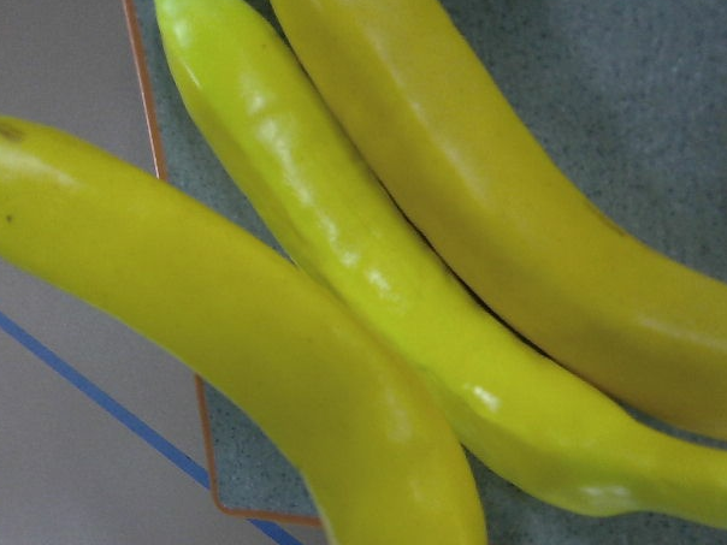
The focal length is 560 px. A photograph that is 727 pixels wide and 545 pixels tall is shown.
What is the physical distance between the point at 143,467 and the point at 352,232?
0.771 ft

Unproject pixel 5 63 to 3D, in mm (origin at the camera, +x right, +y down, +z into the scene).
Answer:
(-183, -107, 287)

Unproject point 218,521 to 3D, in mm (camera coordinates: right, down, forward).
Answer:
(-79, 135, 302)

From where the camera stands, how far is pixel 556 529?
167 millimetres

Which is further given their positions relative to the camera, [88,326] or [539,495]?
[88,326]

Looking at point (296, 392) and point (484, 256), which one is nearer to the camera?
point (296, 392)

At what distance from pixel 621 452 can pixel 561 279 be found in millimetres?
42

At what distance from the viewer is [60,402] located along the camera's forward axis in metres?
0.331

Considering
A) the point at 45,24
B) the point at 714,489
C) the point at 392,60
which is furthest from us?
the point at 45,24

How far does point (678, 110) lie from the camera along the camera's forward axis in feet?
0.462

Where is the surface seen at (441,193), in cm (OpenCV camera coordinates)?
(2.0, -2.0, 14.3)

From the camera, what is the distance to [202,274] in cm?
12.0

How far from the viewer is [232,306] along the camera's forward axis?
0.391 ft

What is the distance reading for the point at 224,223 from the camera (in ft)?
0.421

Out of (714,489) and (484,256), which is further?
(484,256)

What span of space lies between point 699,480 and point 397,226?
91 millimetres

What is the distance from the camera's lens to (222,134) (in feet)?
0.517

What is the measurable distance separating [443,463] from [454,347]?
34 mm

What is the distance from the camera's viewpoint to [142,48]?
7.03 inches

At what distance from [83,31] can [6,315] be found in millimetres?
176

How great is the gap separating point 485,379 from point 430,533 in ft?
0.137

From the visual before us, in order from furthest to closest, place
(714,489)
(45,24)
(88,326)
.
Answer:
(88,326) → (45,24) → (714,489)

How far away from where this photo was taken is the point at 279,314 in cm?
12.0
